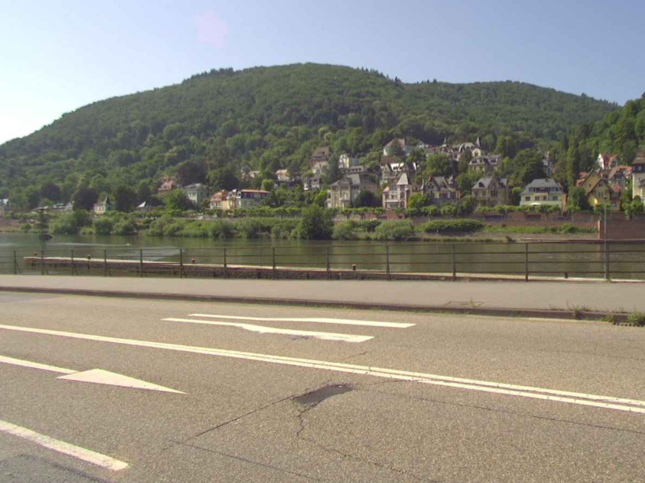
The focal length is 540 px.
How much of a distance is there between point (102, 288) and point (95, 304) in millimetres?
3115

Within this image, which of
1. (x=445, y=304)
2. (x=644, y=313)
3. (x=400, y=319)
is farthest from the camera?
(x=445, y=304)

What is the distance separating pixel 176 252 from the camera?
19.8m

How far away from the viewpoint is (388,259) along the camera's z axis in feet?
52.1

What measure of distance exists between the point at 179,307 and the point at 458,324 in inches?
297

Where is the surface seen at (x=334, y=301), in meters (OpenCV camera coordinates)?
(0.32, 1.40, 13.01)

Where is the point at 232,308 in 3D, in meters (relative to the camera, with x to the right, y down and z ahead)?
(-2.21, 1.63, 13.88)

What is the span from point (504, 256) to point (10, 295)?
16.3m

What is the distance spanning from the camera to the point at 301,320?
11164mm

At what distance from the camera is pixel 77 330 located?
34.7ft

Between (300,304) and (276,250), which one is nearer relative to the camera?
(300,304)

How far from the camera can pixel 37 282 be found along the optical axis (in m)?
22.2

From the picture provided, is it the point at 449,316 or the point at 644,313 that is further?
the point at 449,316

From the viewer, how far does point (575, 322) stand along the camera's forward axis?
31.2 ft

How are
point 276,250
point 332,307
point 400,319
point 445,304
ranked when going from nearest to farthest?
point 400,319 → point 445,304 → point 332,307 → point 276,250

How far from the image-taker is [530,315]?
32.6ft

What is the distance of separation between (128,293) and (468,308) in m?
10.7

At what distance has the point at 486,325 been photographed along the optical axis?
9.56 metres

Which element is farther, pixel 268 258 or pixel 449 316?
pixel 268 258

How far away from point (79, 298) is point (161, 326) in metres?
8.01

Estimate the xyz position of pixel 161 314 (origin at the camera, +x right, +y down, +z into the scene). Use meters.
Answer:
(-3.63, 1.62, 12.82)

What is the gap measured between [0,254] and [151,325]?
18185 mm

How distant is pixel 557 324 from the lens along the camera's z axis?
9.24 m
